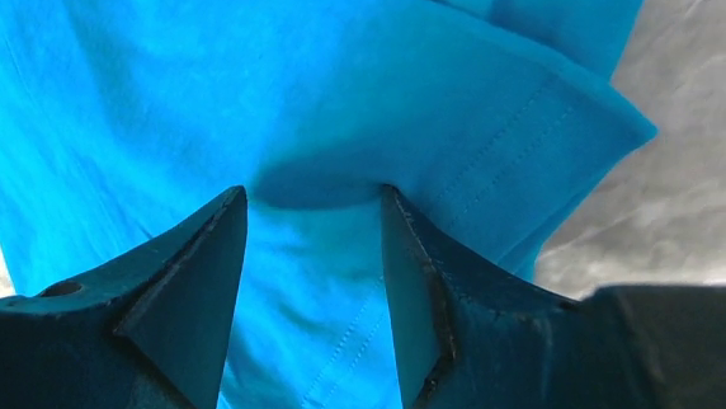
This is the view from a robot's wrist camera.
Question: pointing line of jaws within 30 mm of the teal cloth @ (166, 0)
Write 1 for yes and 0 for no.
Answer: 0

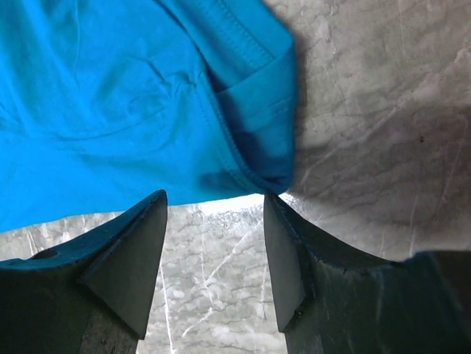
Question: pointing line of jaws within 40 mm of the teal cloth @ (108, 75)
Write 1 for yes and 0 for no.
Answer: 0

